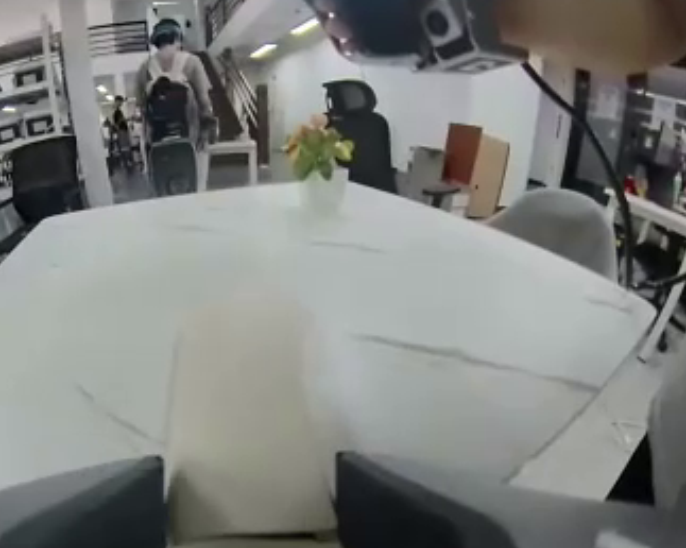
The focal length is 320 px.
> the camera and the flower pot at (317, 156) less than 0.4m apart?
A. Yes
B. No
B. No
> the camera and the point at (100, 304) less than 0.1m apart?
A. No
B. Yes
A. No
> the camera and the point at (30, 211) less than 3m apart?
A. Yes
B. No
A. Yes
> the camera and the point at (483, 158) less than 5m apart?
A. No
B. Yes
B. Yes
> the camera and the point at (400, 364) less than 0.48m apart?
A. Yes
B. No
A. Yes
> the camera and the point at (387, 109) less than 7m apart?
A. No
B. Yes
B. Yes
